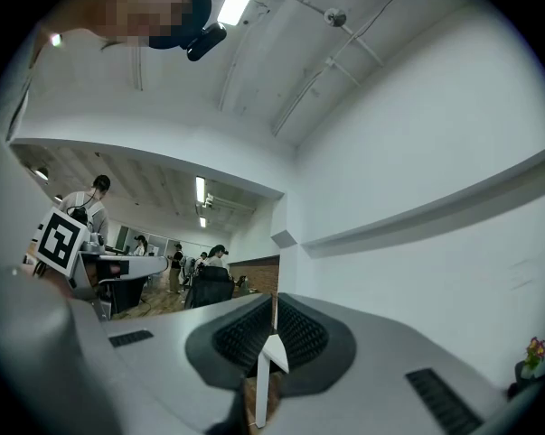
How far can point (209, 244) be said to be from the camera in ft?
20.600

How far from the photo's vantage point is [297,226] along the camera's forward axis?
5.134ft

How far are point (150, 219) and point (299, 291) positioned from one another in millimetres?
7461

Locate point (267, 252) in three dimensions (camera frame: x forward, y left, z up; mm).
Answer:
(2349, 80, -614)

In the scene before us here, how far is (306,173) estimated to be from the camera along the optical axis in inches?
69.07

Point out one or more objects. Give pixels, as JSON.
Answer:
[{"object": "table leg", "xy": [259, 402]}]

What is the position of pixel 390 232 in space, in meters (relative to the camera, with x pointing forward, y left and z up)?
(0.786, -0.842, -0.096)

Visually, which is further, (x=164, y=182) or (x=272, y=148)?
(x=164, y=182)

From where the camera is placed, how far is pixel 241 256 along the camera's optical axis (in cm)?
400.2

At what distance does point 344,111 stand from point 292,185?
45.84 inches

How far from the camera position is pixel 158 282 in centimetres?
436.9

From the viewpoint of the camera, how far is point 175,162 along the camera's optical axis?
137.2cm

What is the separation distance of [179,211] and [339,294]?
694.2 centimetres

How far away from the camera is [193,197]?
4.766 metres

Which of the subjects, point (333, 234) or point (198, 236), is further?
point (198, 236)

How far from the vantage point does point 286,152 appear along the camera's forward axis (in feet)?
6.885

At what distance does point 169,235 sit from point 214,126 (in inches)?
238.23

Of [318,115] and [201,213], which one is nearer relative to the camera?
[318,115]
